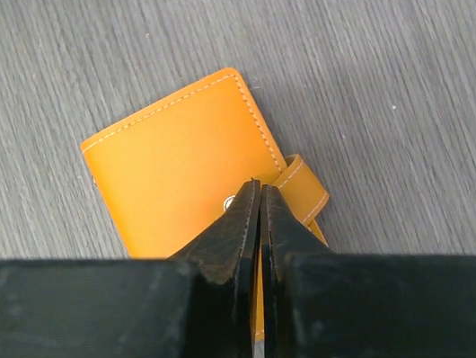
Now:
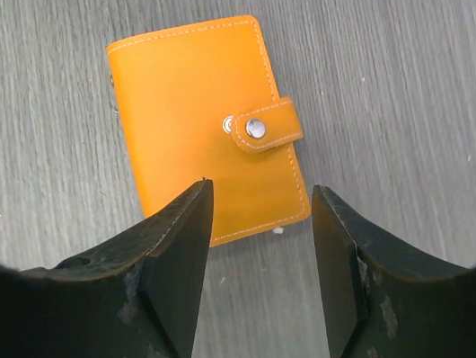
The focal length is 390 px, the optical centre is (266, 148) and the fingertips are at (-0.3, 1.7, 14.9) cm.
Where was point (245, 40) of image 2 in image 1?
[231, 96]
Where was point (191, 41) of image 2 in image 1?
[170, 120]
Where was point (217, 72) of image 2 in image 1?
[206, 149]
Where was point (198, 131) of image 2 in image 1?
[197, 220]
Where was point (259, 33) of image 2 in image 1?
[243, 87]
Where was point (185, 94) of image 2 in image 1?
[175, 183]
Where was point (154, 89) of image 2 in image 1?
[140, 185]
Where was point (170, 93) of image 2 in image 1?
[158, 186]
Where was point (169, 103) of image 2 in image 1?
[159, 198]
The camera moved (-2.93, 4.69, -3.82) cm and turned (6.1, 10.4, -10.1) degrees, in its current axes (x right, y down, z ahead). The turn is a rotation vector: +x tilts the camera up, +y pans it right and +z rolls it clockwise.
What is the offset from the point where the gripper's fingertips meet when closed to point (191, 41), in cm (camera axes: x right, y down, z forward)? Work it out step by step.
In image 1: (170, 120)
Lens distortion: small
With the camera's turn undone = (170, 120) rotated by (-6.1, -10.4, 10.1) degrees = (95, 137)
Shift in x = 95 - 191 = -96 px
Pixels from centre = 95 - 266 = -171 px
Depth = (focal length · move right - pixels from centre · move ahead) / shift = (390 · (-2.93) - (-171) · (-3.82)) / (-96) = (-1142.7 - 653.22) / (-96) = -1795.92 / (-96) = 18.7 cm
Right of the camera = (x - centre x) · depth / focal length = (191 - 266) · 18.7 / 390 = -3.6 cm
Down from the camera = (y - centre y) · depth / focal length = (41 - 148) · 18.7 / 390 = -5.1 cm
From the fingertips = (right, down, depth) - fingertips = (-3.6, -5.1, 18.7) - (-0.3, 1.7, 14.9) = (-3.3, -6.8, 3.8) cm
Would the fingertips close on that exact spot? no
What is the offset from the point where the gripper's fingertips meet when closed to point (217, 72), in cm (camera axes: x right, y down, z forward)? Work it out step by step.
In image 1: (206, 149)
Lens distortion: small
With the camera's turn undone = (206, 149) rotated by (-6.1, -10.4, 10.1) degrees = (127, 174)
Shift in y = 174 - 72 = 102 px
Pixels from centre = 174 - 148 = 26 px
Depth = (focal length · move down - pixels from centre · move ahead) / shift = (390 · 4.69 - 26 · (-3.82)) / 102 = (1829.1 - (-99.32)) / 102 = 1928.42 / 102 = 18.9 cm
Right of the camera = (x - centre x) · depth / focal length = (217 - 266) · 18.9 / 390 = -2.4 cm
Down from the camera = (y - centre y) · depth / focal length = (72 - 148) · 18.9 / 390 = -3.7 cm
From the fingertips = (right, down, depth) - fingertips = (-2.4, -3.7, 18.9) - (-0.3, 1.7, 14.9) = (-2.1, -5.4, 4.0) cm
Would the fingertips close on that exact spot? no
